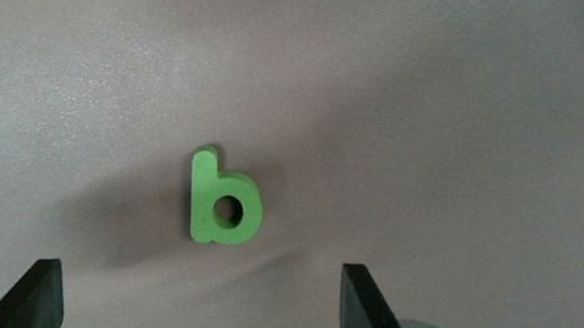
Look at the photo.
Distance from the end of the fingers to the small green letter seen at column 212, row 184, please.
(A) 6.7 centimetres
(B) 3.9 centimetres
B
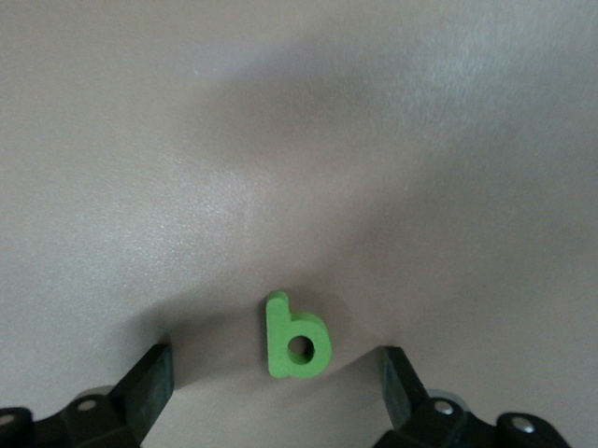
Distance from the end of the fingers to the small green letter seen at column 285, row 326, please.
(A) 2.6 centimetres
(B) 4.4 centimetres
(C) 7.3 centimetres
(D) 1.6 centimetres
B
